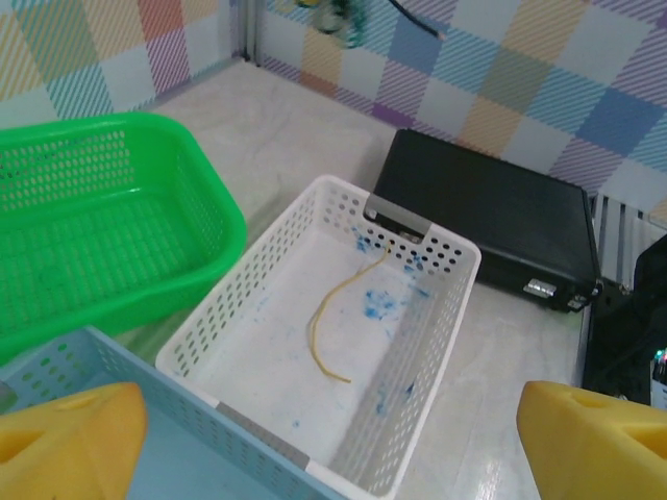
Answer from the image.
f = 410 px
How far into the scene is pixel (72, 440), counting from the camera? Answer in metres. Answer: 0.068 m
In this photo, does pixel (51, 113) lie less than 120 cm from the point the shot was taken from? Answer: yes
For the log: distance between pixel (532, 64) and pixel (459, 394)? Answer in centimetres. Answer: 52.9 cm
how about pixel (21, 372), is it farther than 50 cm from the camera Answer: no
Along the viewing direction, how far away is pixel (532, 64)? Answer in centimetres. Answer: 64.3 cm
